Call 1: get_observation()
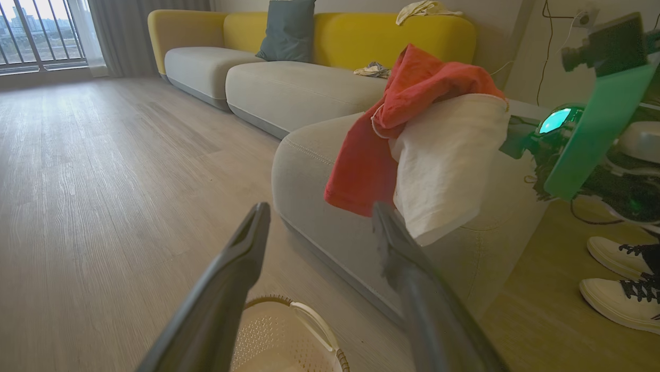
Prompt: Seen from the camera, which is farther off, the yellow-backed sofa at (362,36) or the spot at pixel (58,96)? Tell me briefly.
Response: The spot at pixel (58,96), I'd say.

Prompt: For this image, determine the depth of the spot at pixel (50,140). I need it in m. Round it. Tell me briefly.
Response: Around 1.4 meters.

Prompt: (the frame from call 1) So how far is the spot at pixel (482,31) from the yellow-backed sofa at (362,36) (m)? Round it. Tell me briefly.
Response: Estimated: 0.6 meters.

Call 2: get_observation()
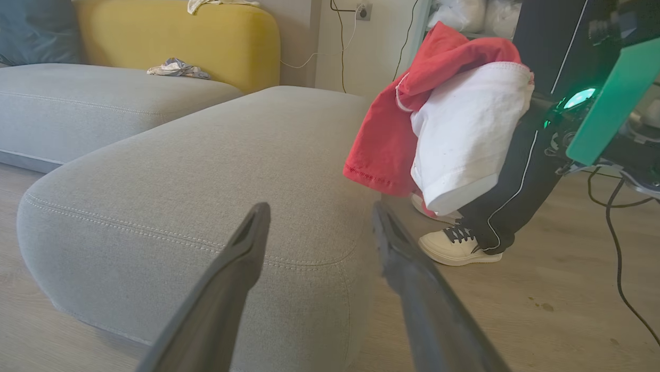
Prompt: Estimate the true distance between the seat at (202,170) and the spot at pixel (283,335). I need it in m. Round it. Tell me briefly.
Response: About 0.3 meters.

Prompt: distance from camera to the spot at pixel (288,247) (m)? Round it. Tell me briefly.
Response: Looks like 0.3 meters.

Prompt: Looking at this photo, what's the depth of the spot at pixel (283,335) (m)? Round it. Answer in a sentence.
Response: It's about 0.3 meters away.

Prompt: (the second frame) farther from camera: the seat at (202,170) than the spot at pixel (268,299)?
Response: Yes

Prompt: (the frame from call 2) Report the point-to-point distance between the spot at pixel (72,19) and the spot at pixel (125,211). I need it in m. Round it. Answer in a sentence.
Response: I get 1.6 meters.

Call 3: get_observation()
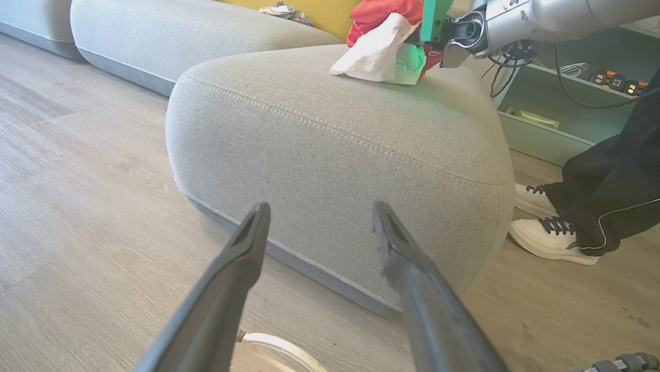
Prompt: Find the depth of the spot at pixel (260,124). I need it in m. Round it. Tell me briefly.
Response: 0.4 meters.

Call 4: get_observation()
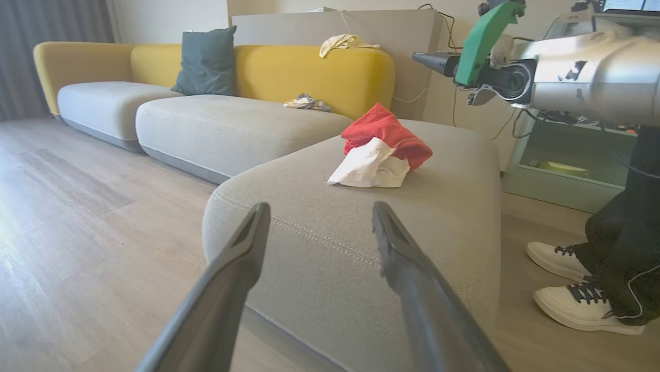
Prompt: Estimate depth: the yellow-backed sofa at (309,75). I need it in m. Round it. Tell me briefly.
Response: 1.4 meters, roughly.

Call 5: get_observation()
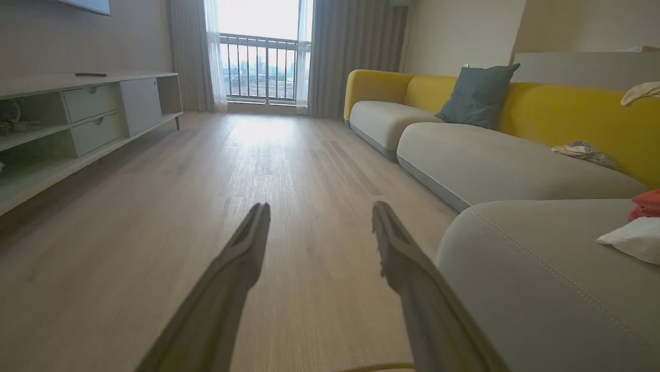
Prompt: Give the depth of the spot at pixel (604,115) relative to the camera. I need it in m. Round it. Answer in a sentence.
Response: That's 1.1 meters.

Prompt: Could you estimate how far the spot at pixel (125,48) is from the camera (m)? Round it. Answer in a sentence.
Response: The depth is 2.0 meters.

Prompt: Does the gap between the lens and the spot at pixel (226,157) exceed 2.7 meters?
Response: No

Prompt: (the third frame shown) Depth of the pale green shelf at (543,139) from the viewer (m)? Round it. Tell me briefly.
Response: Maybe 1.4 meters.

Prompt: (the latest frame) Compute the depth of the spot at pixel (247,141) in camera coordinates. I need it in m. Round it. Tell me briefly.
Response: 2.2 meters.

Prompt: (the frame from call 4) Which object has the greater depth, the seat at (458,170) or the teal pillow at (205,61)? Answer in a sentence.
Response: My answer is the teal pillow.

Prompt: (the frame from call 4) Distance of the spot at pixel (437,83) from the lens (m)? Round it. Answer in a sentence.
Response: I'd estimate 1.6 meters.

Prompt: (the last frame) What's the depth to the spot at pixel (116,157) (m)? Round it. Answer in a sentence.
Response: The depth is 1.7 meters.

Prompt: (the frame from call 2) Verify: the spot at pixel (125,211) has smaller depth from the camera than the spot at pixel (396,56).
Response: Yes

